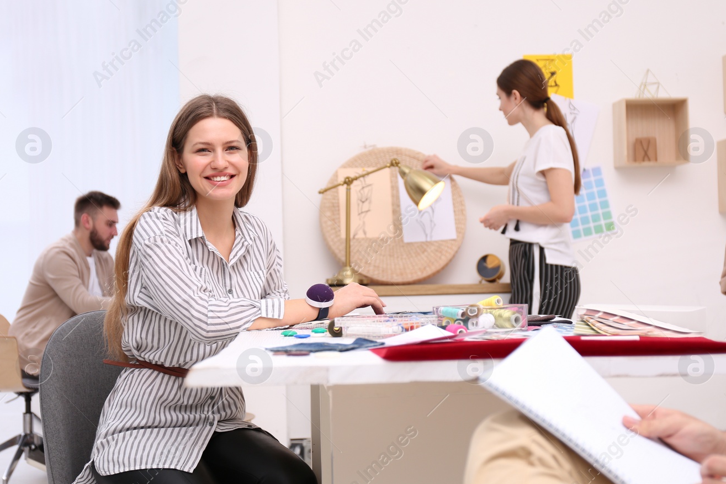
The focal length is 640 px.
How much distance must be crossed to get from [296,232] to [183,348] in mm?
1747

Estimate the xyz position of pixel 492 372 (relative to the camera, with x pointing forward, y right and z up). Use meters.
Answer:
(0.79, 0.16, -0.16)

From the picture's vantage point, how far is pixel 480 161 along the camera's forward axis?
3121 millimetres

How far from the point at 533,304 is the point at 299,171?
4.07ft

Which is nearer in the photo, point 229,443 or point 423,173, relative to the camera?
point 229,443

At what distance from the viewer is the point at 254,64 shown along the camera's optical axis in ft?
9.35

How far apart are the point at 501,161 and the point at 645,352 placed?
2.22 meters

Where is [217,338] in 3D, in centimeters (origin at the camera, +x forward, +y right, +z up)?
(122, -28, -18)

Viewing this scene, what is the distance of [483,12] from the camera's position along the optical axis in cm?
314

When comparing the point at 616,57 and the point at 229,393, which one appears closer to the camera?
the point at 229,393

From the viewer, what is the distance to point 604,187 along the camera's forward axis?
3.17m

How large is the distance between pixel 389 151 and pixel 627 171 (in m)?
1.21

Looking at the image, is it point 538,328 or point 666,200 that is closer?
point 538,328

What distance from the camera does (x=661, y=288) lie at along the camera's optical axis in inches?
125

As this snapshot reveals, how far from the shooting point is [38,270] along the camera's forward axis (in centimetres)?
283

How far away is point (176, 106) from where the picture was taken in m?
4.34

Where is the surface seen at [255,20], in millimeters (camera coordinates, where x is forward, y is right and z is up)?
(2849, -470, 971)

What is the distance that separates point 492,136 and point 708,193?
114 cm

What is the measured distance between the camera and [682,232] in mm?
3197

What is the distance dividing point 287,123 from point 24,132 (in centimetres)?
245

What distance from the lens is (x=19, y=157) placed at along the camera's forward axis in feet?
14.5

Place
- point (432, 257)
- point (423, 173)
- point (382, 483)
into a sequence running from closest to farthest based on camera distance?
1. point (382, 483)
2. point (423, 173)
3. point (432, 257)

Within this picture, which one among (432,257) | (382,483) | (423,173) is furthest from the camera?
(432,257)
